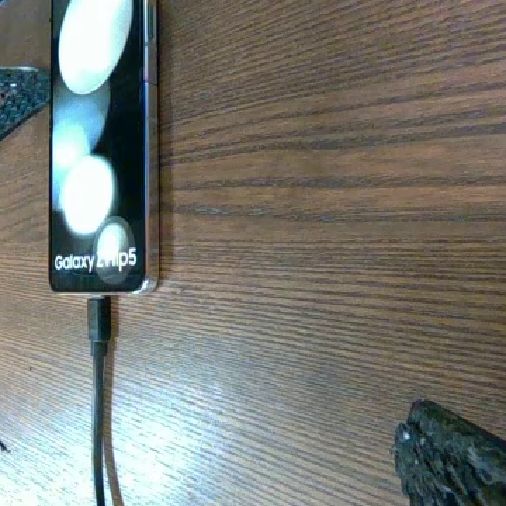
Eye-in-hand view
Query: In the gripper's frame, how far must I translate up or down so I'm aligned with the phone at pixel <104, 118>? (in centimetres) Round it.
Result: 4 centimetres up
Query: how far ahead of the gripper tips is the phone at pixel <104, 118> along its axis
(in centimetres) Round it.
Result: 13 centimetres
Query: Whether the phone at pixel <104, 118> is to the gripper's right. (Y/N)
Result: N
